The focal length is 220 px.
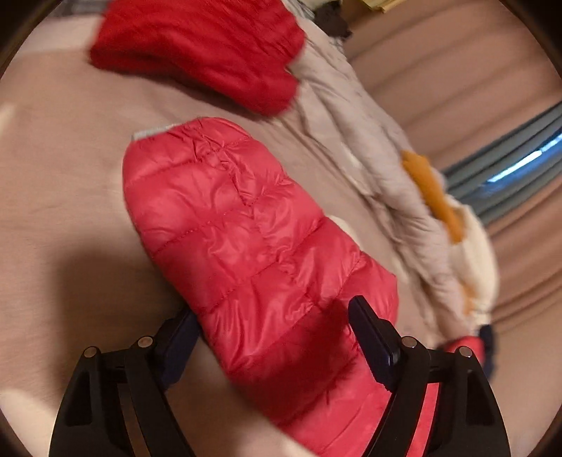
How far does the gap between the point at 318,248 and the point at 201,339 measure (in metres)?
0.083

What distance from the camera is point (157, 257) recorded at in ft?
0.294

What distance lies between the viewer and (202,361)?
0.090 meters

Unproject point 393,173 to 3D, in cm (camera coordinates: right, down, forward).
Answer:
(24.5, -14.5, 40.3)

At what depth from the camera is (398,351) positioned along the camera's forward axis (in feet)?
0.213

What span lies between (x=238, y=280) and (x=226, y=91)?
0.166 meters

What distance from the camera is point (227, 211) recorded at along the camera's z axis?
0.112 meters

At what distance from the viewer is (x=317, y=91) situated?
1.278ft

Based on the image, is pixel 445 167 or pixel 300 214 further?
pixel 445 167

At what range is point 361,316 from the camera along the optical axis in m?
0.092

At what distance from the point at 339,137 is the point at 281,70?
22.1cm

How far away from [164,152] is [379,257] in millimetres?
282

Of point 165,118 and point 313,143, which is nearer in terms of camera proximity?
point 165,118

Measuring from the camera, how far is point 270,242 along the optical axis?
118 mm

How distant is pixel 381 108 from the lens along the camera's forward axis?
92.1 centimetres

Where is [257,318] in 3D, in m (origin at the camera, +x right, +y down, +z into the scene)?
(-0.011, 0.037, 0.098)

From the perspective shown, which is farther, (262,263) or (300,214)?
(300,214)
